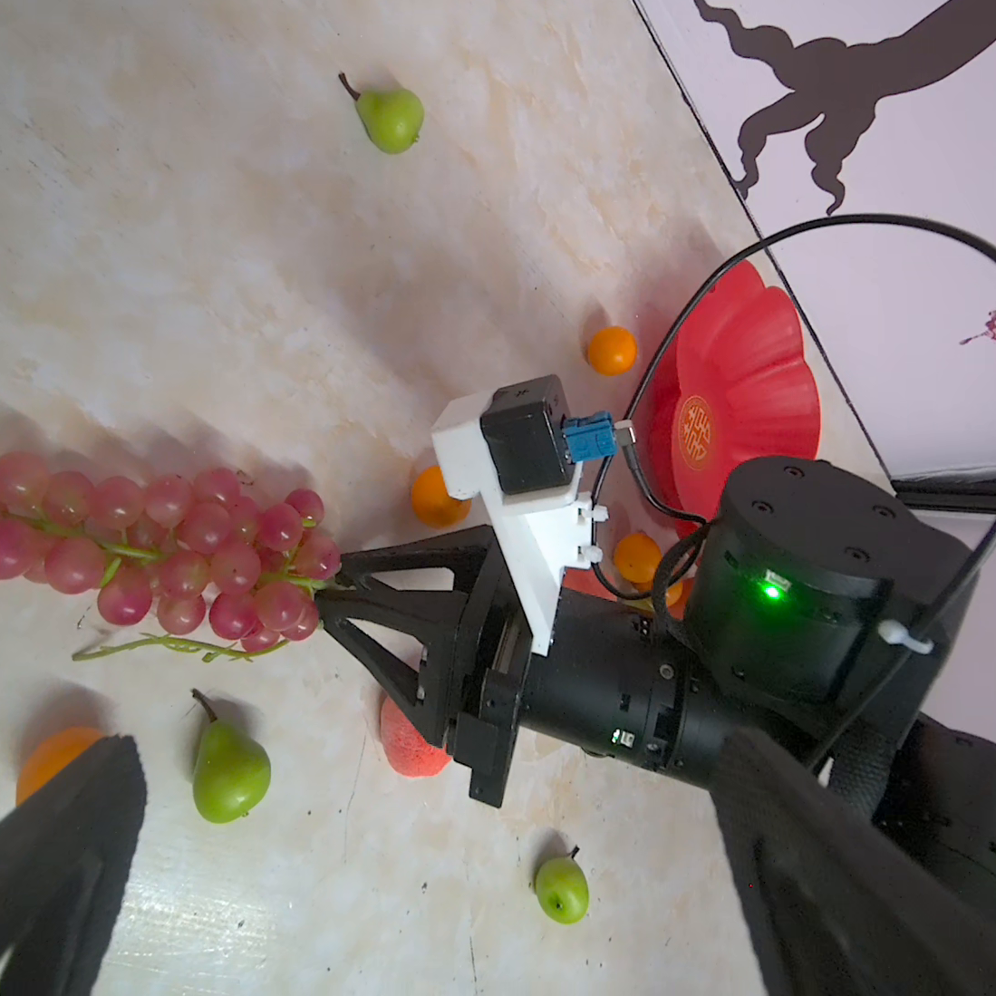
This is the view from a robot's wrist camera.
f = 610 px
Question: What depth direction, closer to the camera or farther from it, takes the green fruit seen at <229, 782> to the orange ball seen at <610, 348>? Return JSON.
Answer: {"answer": "farther"}

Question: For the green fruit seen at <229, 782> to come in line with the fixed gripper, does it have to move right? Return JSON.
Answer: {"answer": true}

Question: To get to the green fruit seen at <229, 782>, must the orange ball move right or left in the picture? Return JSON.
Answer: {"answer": "left"}

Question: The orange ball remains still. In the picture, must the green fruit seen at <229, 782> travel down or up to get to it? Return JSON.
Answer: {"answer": "up"}

